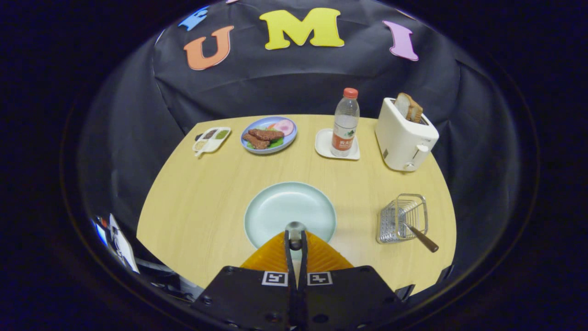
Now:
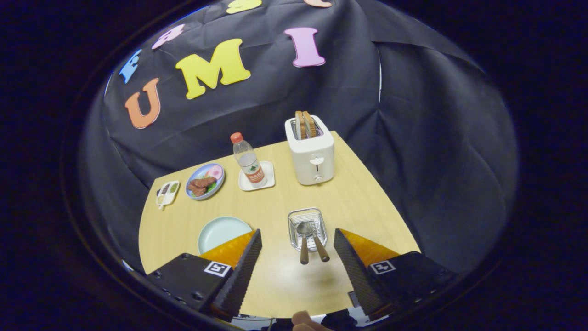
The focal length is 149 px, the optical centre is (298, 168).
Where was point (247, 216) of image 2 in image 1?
[323, 186]
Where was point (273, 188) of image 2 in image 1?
[356, 162]
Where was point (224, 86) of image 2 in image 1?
[312, 47]
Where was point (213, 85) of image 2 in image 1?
[300, 42]
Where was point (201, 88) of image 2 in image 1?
[285, 41]
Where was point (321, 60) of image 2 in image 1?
[415, 57]
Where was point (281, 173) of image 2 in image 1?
[365, 149]
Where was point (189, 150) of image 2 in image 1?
[250, 101]
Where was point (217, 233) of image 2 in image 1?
[280, 202]
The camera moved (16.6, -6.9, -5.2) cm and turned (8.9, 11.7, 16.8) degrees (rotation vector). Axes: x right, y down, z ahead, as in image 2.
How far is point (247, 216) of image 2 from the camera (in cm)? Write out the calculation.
Same point in image 1: (323, 186)
Lens distortion: too large to triangulate
Depth ~ 41.6 cm
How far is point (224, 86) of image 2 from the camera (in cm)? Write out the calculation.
Same point in image 1: (312, 47)
Lens distortion: too large to triangulate
Depth ~ 53.6 cm
